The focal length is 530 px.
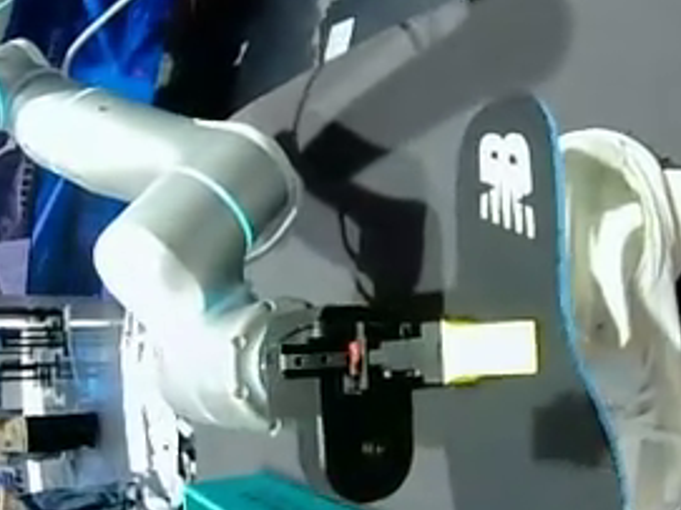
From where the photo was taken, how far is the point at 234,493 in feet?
2.093

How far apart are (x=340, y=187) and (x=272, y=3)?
2.266m

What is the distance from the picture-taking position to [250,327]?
35.5 centimetres

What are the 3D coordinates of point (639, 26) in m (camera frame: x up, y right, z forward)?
(0.223, 0.254, 0.396)

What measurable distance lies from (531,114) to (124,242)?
0.969 ft

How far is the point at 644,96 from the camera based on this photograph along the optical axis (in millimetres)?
389

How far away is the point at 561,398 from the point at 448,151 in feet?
1.311

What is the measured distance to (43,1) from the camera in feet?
6.629

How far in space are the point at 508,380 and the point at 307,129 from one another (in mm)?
611

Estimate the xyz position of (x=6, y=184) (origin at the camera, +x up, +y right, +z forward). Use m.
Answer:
(0.358, -1.353, 1.855)

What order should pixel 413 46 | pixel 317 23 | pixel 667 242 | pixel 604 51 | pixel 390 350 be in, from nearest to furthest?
pixel 390 350, pixel 667 242, pixel 604 51, pixel 413 46, pixel 317 23

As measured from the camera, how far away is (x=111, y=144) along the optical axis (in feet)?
1.484

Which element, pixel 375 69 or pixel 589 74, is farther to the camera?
pixel 375 69

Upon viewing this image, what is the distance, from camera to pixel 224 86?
9.260 ft

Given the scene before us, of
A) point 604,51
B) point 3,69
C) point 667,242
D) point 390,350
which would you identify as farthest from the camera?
point 3,69

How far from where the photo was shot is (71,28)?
2111mm

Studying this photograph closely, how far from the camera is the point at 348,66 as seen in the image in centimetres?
71.1

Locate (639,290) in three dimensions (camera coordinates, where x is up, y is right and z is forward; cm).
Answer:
(-1.4, 17.2, 27.5)

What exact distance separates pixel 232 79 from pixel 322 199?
2.297 m

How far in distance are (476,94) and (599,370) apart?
0.349m

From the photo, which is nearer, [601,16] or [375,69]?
[601,16]

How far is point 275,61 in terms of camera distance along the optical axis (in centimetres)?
241.3

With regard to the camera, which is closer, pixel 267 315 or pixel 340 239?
pixel 267 315
